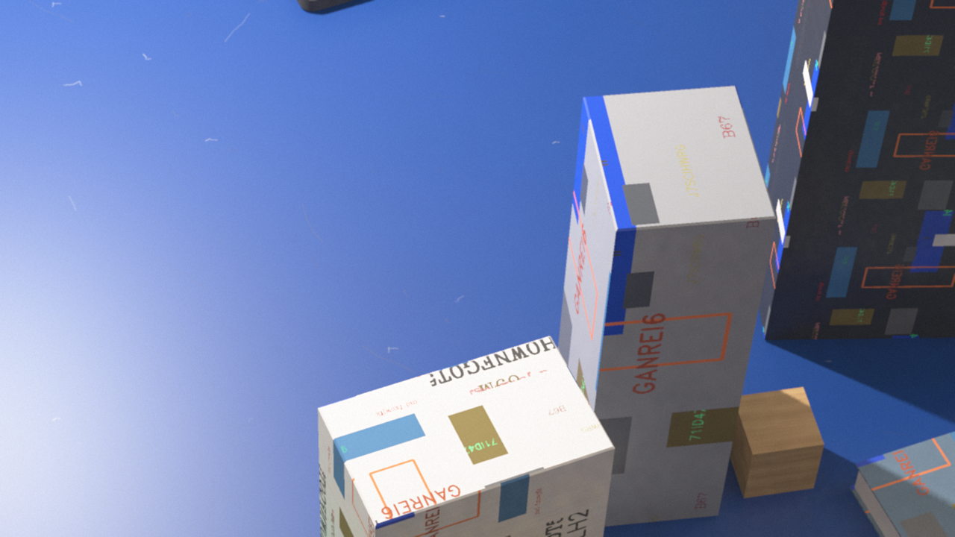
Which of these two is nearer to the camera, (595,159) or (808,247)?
(595,159)

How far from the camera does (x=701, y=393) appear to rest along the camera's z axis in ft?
3.45

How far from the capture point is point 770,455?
3.648ft

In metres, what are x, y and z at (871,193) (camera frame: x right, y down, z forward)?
(0.187, -0.036, 1.120)

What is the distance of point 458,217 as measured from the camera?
124.9cm

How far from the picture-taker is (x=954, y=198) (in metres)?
1.13

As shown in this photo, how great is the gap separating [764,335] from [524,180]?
161 mm

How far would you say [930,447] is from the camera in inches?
44.66

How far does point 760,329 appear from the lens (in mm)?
1205

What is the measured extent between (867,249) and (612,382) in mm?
183

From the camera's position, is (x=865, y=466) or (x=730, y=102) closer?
(x=730, y=102)

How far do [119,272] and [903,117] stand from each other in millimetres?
408

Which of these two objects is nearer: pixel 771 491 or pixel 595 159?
pixel 595 159

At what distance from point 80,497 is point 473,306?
0.736 ft

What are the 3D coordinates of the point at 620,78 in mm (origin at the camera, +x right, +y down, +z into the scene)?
(80, -106, 1323)

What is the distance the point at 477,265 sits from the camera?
1227mm

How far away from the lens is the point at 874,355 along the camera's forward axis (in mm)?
1197
